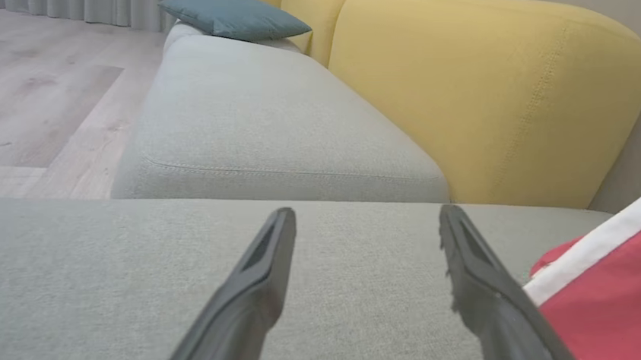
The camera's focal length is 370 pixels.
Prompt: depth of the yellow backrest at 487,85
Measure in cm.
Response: 67.0 centimeters

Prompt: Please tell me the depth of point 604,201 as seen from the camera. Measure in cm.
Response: 72.4 centimeters

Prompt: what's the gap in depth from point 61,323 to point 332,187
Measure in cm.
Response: 37.3 centimeters

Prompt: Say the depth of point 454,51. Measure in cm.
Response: 77.6 centimeters

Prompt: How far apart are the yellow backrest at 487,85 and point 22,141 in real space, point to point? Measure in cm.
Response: 132.1 centimeters

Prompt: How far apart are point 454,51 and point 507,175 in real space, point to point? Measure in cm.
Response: 30.3 centimeters

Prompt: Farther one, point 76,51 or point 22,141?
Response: point 76,51

